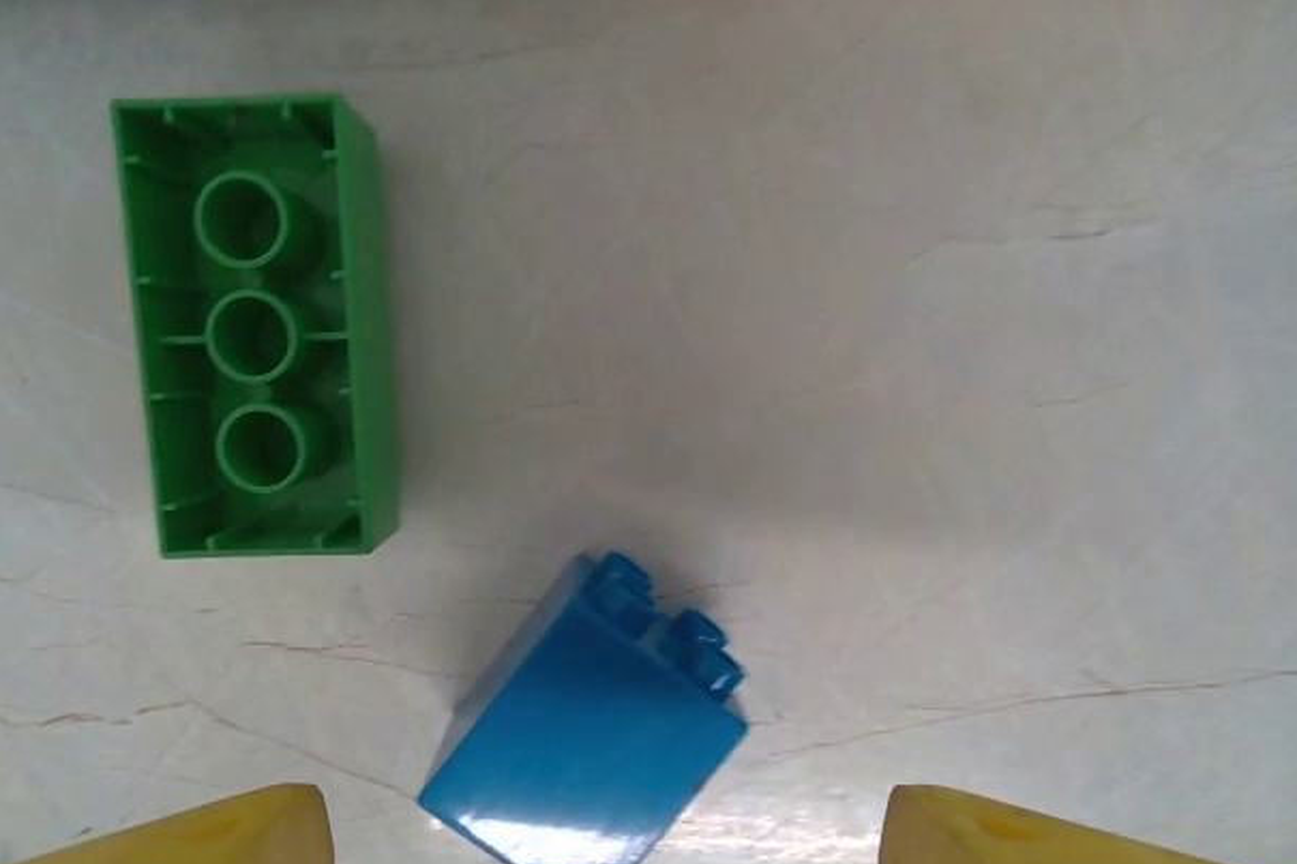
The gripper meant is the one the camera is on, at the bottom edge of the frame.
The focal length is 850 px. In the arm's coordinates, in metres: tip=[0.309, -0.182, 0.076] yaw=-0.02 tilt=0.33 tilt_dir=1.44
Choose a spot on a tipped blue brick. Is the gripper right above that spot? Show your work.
Tipped blue brick: pixel (582, 755)
Going straight down, the gripper lands at: (599, 740)
Error right in the image ≈ -0.003 m
Error up in the image ≈ -0.003 m
Image right, in the arm's axes = (cos(yaw), sin(yaw)) = (cos(-0.02), sin(-0.02)) = (1.000, -0.020)
Image up, in the arm's axes = (-sin(yaw), cos(yaw)) = (0.020, 1.000)
Move = error right × image right + error up × image up = -0.003 × (1.000, -0.020) + (-0.003) × (0.020, 1.000) = (-0.003, -0.003) m
Target = tip + move = (0.309, -0.182) + (-0.003, -0.003) = (0.306, -0.185) m
Distance to move = √((-0.003)² + (-0.003)²) = 0.004 m
Lined up (within 0.02 m)? 0.004 < 0.02, so yes
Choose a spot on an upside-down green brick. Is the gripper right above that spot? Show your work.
Upside-down green brick: pixel (256, 326)
Going straight down, the gripper lands at: (599, 740)
Error right in the image ≈ -0.050 m
Error up in the image ≈ 0.059 m
Image right, in the arm's axes = (cos(yaw), sin(yaw)) = (cos(-0.02), sin(-0.02)) = (1.000, -0.020)
Image up, in the arm's axes = (-sin(yaw), cos(yaw)) = (0.020, 1.000)
Move = error right × image right + error up × image up = -0.050 × (1.000, -0.020) + 0.059 × (0.020, 1.000) = (-0.049, 0.060) m
Target = tip + move = (0.309, -0.182) + (-0.049, 0.060) = (0.260, -0.122) m
Distance to move = √((-0.049)² + 0.060²) = 0.077 m
Lined up (within 0.02 m)? 0.077 ≥ 0.02, so no
